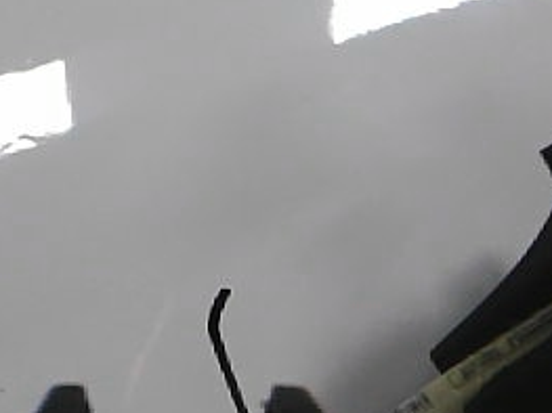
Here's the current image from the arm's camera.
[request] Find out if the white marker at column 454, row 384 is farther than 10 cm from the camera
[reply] yes
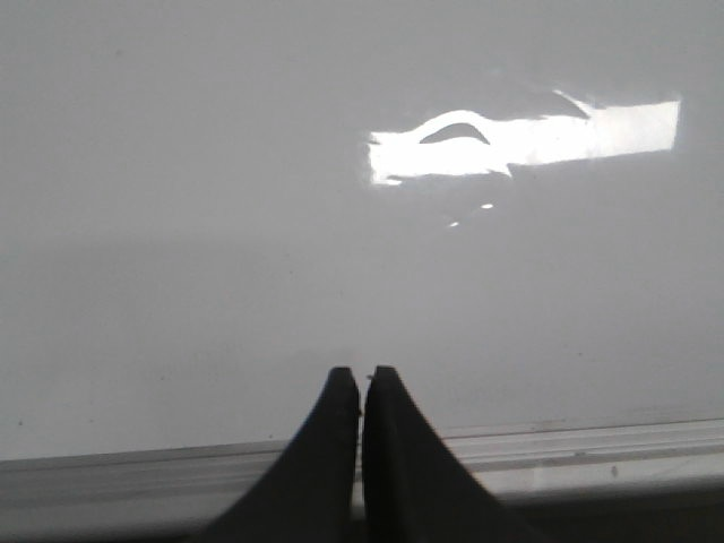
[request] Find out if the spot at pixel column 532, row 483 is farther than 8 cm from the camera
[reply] yes
